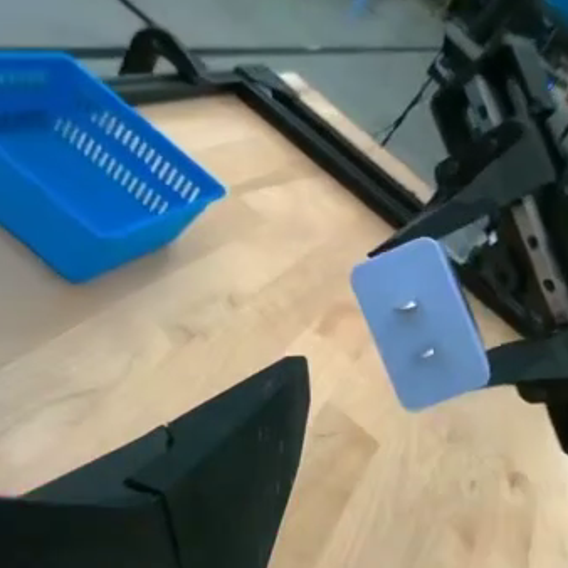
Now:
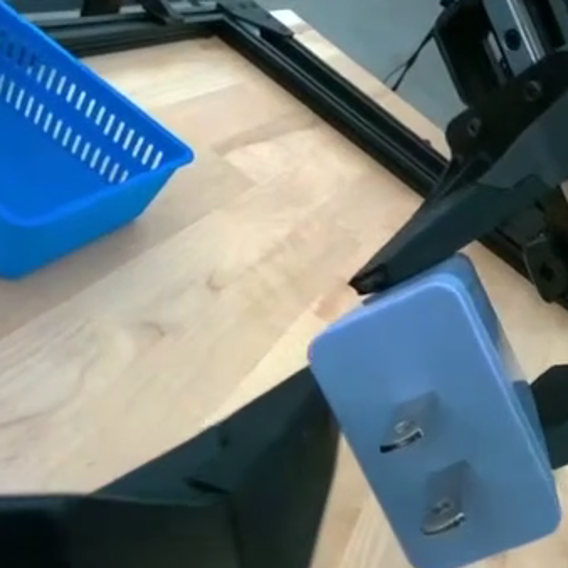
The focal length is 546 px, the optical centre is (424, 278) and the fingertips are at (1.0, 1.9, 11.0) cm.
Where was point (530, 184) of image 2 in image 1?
[486, 202]
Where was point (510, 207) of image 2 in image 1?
[474, 223]
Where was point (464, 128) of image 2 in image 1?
[447, 168]
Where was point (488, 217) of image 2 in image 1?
[456, 220]
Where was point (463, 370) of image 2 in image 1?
[436, 290]
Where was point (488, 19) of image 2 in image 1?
[467, 98]
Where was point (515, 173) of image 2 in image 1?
[477, 195]
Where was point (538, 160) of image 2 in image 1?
[493, 188]
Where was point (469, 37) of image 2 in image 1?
[454, 109]
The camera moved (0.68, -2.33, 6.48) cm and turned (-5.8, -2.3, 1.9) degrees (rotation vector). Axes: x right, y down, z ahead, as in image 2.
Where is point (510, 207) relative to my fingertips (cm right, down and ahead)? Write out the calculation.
In image 1: (474, 223)
Lens distortion: small
Without the rotation = (474, 223) rotated by (5.8, 2.3, -1.9) degrees = (494, 164)
Disparity in y = 164 - 207 = -43 px
Pixels from centre = 164 - 278 = -114 px
Depth = (focal length · move down - pixels from centre · move ahead) / disparity = (546 · (-2.33) - (-114) · 6.48) / (-43) = (-1272.18 - (-738.72)) / (-43) = -533.46 / (-43) = 12.4 cm
Right of the camera = (x - centre x) · depth / focal length = (510 - 424) · 12.4 / 546 = 2.0 cm
Down from the camera = (y - centre y) · depth / focal length = (207 - 278) · 12.4 / 546 = -1.6 cm
From the fingertips = (right, down, depth) - fingertips = (2.0, -1.6, 12.4) - (1.0, 1.9, 11.0) = (1.0, -3.5, 1.4) cm
If I closed now, would that point be between the fingertips? no
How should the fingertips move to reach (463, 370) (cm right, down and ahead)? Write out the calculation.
In image 1: (436, 290)
Lens distortion: small
Without the rotation = (436, 290) rotated by (5.8, 2.3, -1.9) degrees = (458, 234)
Disparity in y = 234 - 370 = -136 px
Pixels from centre = 234 - 278 = -44 px
Depth = (focal length · move down - pixels from centre · move ahead) / disparity = (546 · (-2.33) - (-44) · 6.48) / (-136) = (-1272.18 - (-285.12)) / (-136) = -987.06 / (-136) = 7.3 cm
Right of the camera = (x - centre x) · depth / focal length = (463 - 424) · 7.3 / 546 = 0.5 cm
Down from the camera = (y - centre y) · depth / focal length = (370 - 278) · 7.3 / 546 = 1.2 cm
From the fingertips = (right, down, depth) - fingertips = (0.5, 1.2, 7.3) - (1.0, 1.9, 11.0) = (-0.5, -0.7, -3.7) cm
If I closed now, would that point be between the fingertips? no
